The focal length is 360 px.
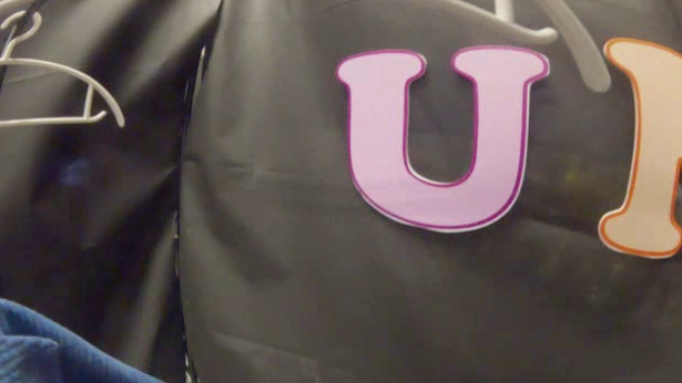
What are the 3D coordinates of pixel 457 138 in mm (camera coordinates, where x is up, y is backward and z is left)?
(83, -441, -148)

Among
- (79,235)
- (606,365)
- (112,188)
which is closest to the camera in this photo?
(606,365)

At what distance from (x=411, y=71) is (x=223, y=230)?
0.435 metres

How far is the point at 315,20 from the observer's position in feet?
1.874

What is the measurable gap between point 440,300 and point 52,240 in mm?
596

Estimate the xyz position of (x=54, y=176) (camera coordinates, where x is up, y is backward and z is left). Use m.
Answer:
(0.064, -0.432, 0.446)

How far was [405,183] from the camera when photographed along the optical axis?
0.479 meters

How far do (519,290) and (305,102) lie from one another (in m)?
0.451

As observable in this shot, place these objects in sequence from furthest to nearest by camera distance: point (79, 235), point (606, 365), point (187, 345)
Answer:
point (187, 345), point (79, 235), point (606, 365)

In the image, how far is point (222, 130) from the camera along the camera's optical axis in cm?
64.7

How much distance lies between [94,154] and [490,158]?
0.601 m

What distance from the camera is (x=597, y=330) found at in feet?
1.028

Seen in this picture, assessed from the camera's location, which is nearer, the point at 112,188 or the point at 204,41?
the point at 112,188

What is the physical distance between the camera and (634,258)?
0.298 meters

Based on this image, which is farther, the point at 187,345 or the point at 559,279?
the point at 187,345

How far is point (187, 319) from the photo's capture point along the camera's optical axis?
2.045 feet

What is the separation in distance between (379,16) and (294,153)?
29.4cm

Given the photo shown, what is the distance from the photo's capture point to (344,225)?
0.518 m

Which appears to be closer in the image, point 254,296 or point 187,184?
point 254,296

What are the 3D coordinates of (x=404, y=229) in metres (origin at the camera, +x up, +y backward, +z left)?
(-0.057, -0.471, -0.085)

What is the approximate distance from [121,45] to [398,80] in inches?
18.33

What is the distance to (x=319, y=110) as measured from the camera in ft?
1.838

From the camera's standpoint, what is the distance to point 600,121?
12.78 inches
